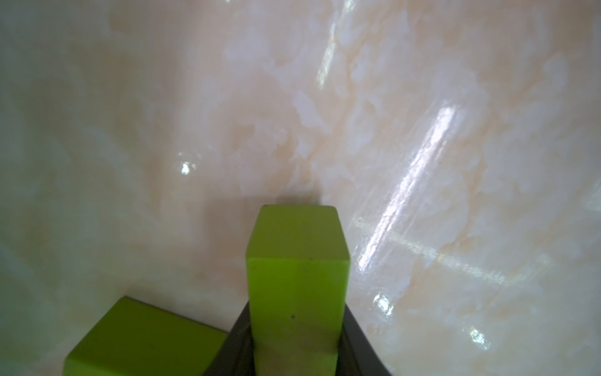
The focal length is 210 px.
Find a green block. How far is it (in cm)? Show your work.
Pixel: (291, 284)
Opposite edges: (249, 290), (346, 290)
Size in pixels = 346 − 249 = 97 px
Actual size ≈ 3.0 cm
Depth = focal length × actual size / size in pixels = 210 × 3.0 / 97 = 6.5 cm
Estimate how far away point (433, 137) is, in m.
0.084
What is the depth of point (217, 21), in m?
0.073
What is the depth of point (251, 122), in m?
0.083
